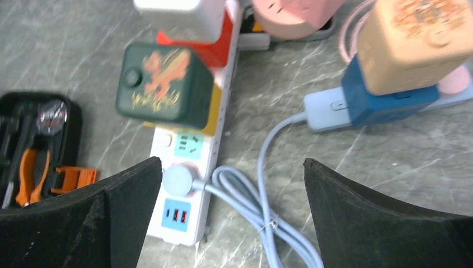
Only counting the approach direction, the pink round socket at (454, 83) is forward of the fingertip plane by 4.5 inches.
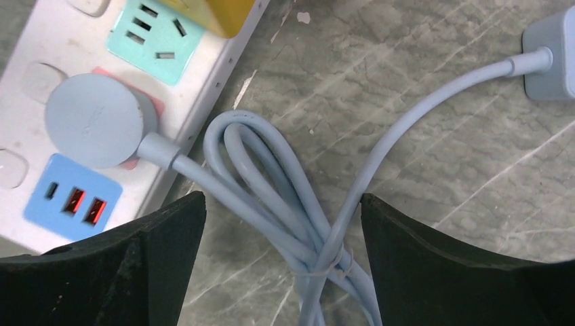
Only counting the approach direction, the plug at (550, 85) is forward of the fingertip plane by 1.8 inches.
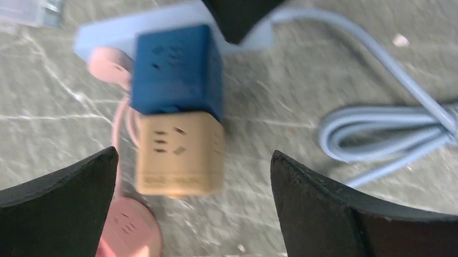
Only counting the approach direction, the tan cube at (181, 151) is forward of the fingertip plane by 0.6 inches.
